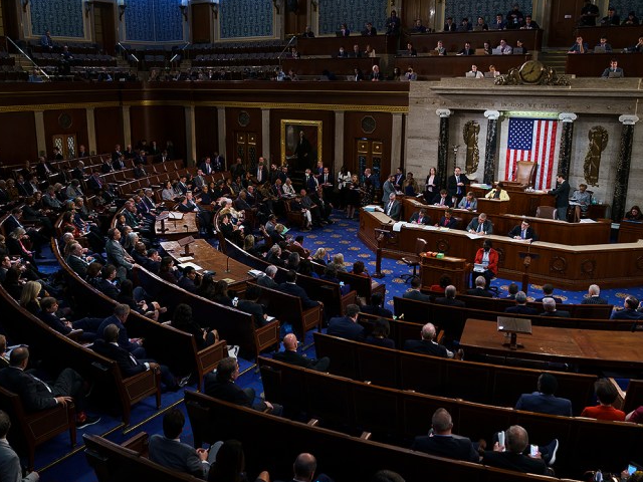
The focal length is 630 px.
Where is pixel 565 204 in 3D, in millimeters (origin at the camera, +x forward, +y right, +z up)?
(15345, 5813, 876)

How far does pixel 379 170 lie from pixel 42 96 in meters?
11.0

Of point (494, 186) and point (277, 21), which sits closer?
point (494, 186)

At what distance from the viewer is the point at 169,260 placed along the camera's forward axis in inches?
379

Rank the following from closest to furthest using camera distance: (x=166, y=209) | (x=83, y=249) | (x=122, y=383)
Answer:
(x=122, y=383), (x=83, y=249), (x=166, y=209)

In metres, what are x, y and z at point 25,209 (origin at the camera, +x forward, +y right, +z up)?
(13.61, -6.52, 0.70)

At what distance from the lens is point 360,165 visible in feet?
67.4

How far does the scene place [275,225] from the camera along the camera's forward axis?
14.0m

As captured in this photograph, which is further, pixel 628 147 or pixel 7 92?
pixel 7 92

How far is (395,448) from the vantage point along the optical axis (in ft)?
15.7

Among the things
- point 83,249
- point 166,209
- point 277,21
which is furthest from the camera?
point 277,21

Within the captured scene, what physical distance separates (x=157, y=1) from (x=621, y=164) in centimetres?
2051

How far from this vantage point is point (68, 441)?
20.8ft

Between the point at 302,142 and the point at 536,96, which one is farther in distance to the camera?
the point at 302,142

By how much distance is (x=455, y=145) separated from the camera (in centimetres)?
1854

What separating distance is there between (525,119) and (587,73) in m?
1.82

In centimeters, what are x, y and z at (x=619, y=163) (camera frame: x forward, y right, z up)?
(1606, 741, 194)

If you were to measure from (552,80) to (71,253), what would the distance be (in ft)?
40.4

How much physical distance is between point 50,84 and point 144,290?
13.1 meters

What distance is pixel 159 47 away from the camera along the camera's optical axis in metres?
27.7

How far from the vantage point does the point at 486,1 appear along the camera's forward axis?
21.0 m

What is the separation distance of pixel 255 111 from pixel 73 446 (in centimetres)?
1735

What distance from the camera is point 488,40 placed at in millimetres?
19153
